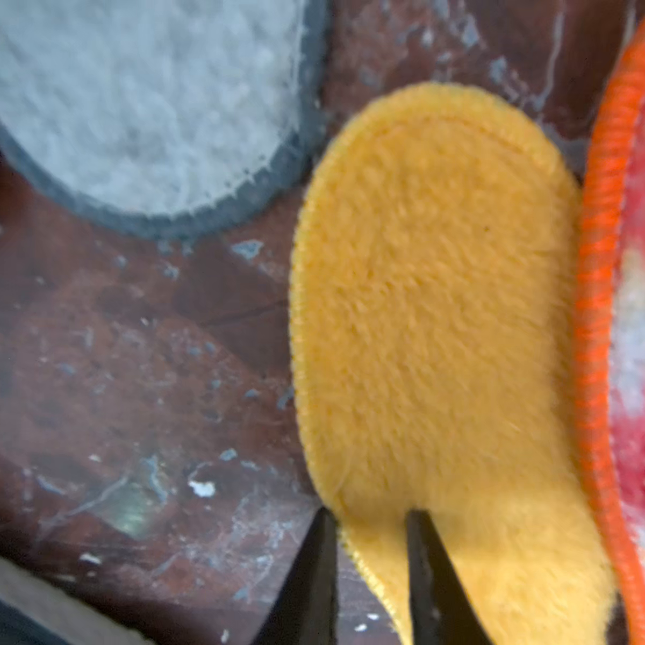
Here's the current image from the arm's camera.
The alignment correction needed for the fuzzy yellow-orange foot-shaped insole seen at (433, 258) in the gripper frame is 11 mm right and 66 mm up.
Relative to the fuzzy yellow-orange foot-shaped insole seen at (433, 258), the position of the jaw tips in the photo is lower.
